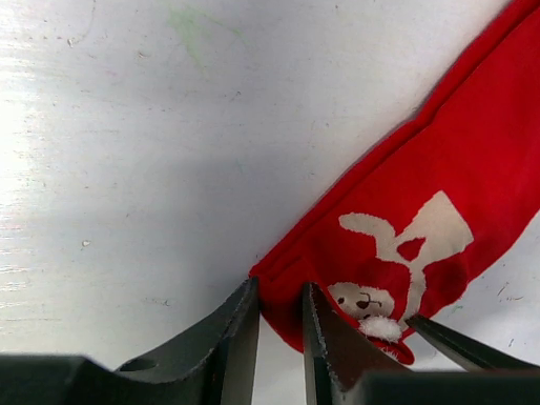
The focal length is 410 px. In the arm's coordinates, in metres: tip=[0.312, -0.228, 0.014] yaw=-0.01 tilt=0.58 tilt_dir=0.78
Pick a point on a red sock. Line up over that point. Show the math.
Red sock: at (441, 198)
Going straight down, the gripper lands at: (278, 286)
Offset right in the picture ≈ 0.065 m
Offset up in the picture ≈ 0.027 m
Picture right, in the arm's axes = (cos(yaw), sin(yaw)) = (cos(-0.01), sin(-0.01)) = (1.000, -0.010)
Picture up, in the arm's axes = (-sin(yaw), cos(yaw)) = (0.010, 1.000)
Move = offset right × picture right + offset up × picture up = 0.065 × (1.000, -0.010) + 0.027 × (0.010, 1.000) = (0.065, 0.026) m
New position = tip + move = (0.312, -0.228) + (0.065, 0.026) = (0.377, -0.202) m
Length of the move = √(0.065² + 0.026²) = 0.070 m
Lined up already (within 0.02 m)? 0.070 ≥ 0.02, so no
